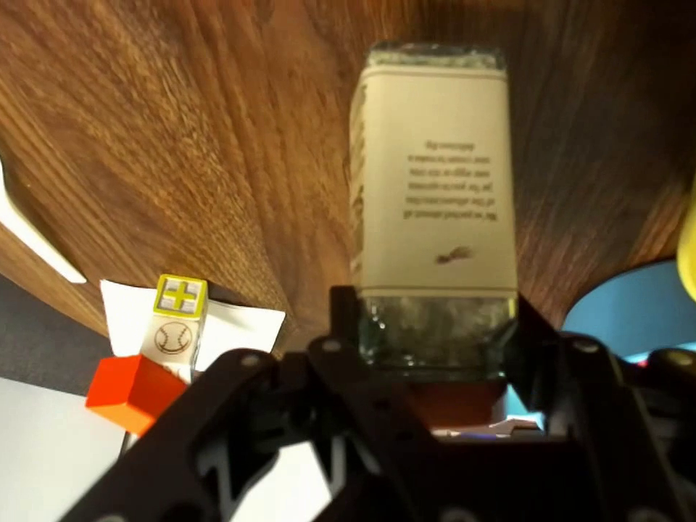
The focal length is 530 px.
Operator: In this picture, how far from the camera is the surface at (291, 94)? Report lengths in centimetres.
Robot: 21.7 cm.
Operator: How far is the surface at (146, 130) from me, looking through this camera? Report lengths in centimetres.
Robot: 23.5 cm.
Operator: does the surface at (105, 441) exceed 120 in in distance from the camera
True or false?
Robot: False.
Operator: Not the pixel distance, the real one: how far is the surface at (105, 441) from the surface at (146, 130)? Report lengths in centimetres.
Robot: 161.2 cm.
